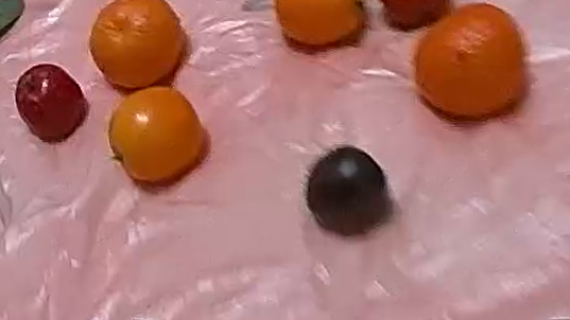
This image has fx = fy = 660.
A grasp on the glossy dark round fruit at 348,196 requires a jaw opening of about 2.7 cm.
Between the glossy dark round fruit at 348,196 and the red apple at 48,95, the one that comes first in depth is the glossy dark round fruit.
